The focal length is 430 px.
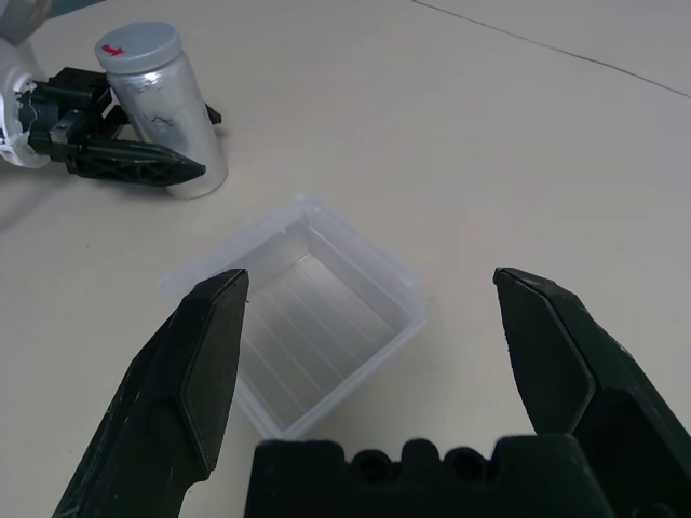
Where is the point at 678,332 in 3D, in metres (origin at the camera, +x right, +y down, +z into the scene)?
(0.181, 0.039, 0.221)

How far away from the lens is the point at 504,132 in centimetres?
35.0

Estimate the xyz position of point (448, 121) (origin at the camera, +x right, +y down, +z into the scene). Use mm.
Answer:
(98, -120, 369)

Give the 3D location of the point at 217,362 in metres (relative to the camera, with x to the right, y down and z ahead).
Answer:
(-0.028, 0.024, 0.099)

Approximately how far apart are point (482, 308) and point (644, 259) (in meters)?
0.108

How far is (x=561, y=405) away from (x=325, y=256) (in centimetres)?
20.0

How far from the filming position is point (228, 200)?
326 millimetres

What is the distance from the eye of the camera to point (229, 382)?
10.6 centimetres

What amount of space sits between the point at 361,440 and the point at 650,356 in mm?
155

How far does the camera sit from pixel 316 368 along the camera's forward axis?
0.740 feet

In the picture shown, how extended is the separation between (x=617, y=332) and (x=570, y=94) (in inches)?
9.92

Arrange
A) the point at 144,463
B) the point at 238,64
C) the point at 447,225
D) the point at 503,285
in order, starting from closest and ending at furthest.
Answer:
1. the point at 144,463
2. the point at 503,285
3. the point at 447,225
4. the point at 238,64

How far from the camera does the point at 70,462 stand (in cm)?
20.5

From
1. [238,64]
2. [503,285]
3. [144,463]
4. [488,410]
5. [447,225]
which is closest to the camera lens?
[144,463]

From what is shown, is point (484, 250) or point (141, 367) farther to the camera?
point (484, 250)

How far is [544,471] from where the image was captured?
58 millimetres

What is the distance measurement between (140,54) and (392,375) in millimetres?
240

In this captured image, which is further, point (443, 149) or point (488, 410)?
point (443, 149)

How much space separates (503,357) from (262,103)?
0.326 m

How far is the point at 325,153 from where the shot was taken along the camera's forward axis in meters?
0.353

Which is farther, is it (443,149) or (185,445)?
(443,149)

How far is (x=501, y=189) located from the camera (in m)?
0.306

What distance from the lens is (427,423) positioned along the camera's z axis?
0.202 m
